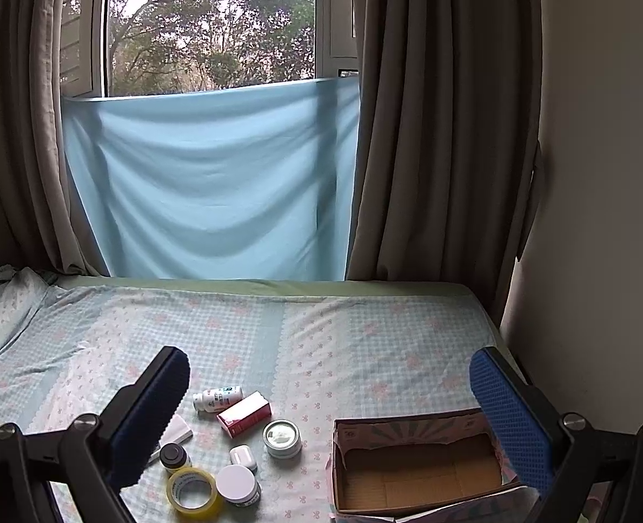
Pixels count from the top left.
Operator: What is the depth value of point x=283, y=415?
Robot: 63.9 centimeters
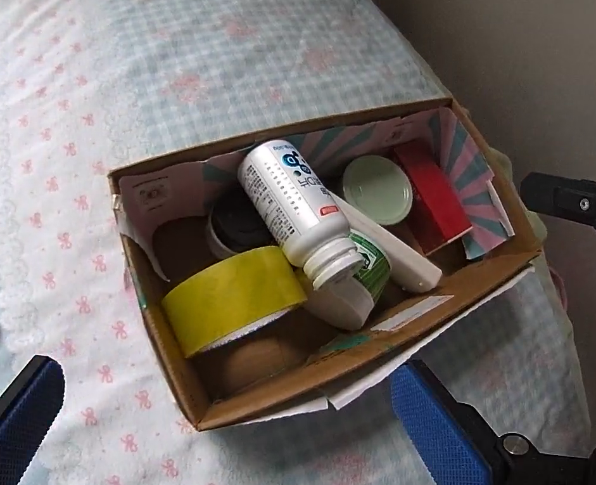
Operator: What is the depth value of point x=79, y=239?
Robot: 30.5 centimeters
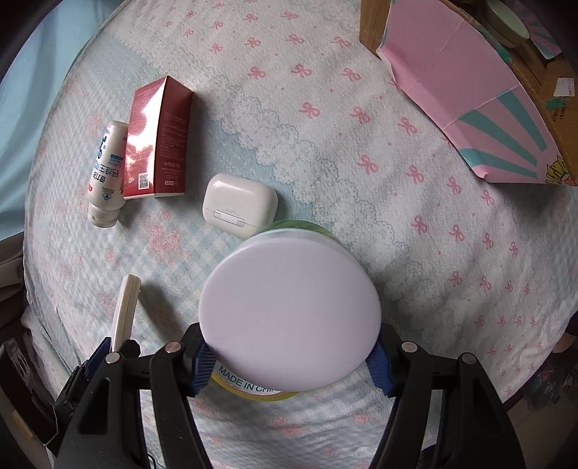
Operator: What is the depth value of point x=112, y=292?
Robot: 22.1 centimeters
